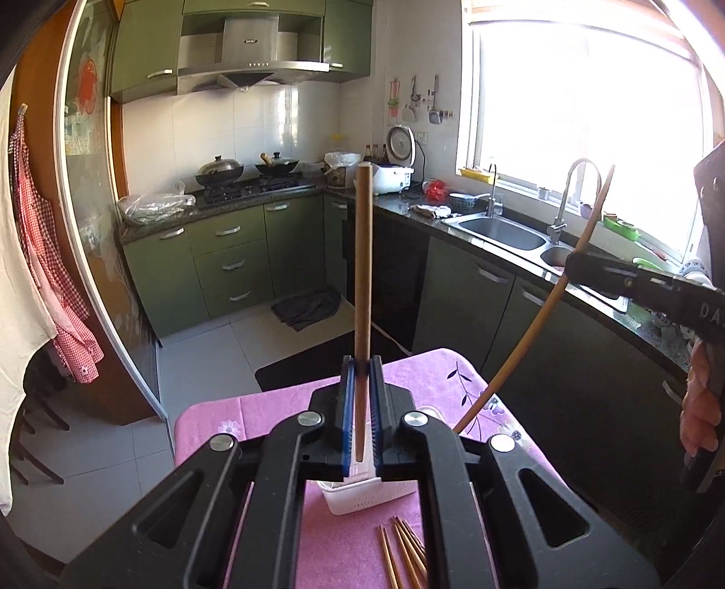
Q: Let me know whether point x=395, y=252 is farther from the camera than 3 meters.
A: no
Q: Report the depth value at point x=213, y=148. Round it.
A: 1.6 meters
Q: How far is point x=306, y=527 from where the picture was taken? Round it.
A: 0.3 meters
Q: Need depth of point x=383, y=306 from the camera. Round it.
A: 1.5 meters
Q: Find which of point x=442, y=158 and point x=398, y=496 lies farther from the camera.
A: point x=442, y=158
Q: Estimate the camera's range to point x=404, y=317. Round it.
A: 1.4 meters
